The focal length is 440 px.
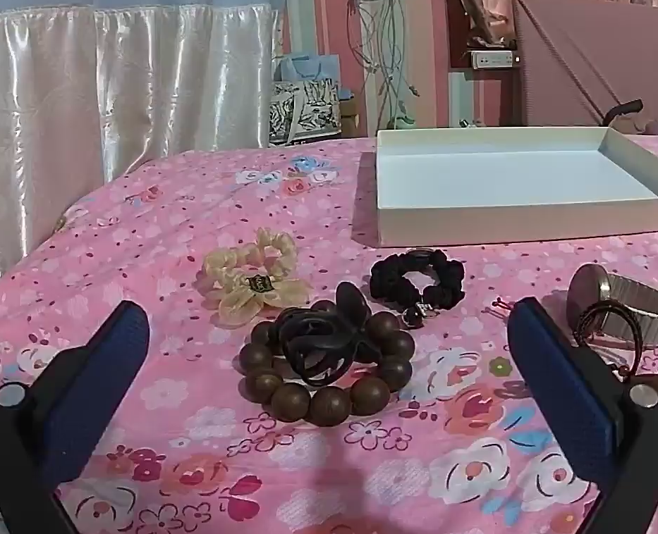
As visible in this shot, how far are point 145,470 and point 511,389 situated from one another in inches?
7.21

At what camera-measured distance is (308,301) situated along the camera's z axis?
0.294 metres

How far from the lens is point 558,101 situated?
47.24 inches

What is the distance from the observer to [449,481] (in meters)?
0.168

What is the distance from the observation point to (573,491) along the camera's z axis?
0.148m

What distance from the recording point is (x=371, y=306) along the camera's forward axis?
286 millimetres

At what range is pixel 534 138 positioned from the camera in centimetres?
50.6

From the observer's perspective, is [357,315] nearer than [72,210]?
Yes

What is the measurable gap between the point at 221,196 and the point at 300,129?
2.065ft

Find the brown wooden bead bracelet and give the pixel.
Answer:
[326,372]

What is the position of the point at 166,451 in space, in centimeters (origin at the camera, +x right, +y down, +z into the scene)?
(-7.6, 9.2, 18.7)

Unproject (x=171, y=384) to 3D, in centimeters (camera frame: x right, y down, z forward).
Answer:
(-8.7, 6.9, 22.9)

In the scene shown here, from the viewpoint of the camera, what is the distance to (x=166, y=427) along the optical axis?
0.662 ft

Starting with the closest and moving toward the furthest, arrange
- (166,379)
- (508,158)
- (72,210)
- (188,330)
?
1. (166,379)
2. (188,330)
3. (72,210)
4. (508,158)

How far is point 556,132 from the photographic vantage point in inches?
19.64

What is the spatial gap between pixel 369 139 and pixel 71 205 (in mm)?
407

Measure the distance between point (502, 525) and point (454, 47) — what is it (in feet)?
4.719
